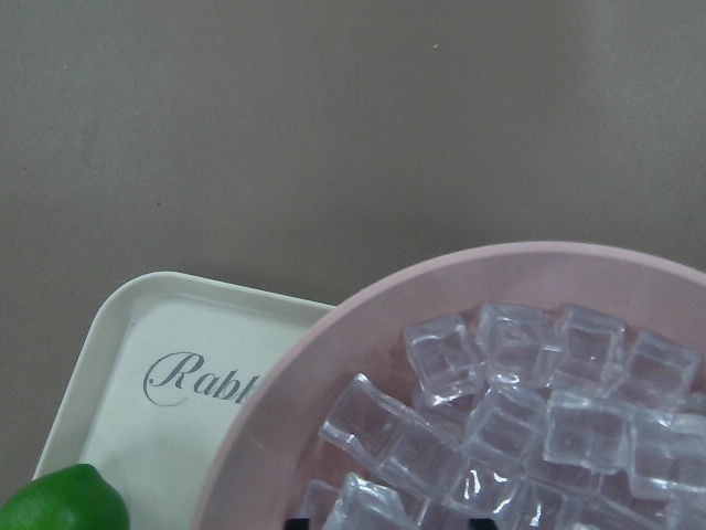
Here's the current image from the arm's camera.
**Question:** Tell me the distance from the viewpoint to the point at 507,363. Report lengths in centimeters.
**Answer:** 17.8cm.

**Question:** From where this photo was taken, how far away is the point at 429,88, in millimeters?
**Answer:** 288mm.

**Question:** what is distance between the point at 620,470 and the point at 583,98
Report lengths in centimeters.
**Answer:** 19.7cm.

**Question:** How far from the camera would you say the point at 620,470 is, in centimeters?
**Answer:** 16.1cm.

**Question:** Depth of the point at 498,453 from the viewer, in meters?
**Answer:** 0.173m.

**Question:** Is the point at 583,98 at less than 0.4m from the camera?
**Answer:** Yes.

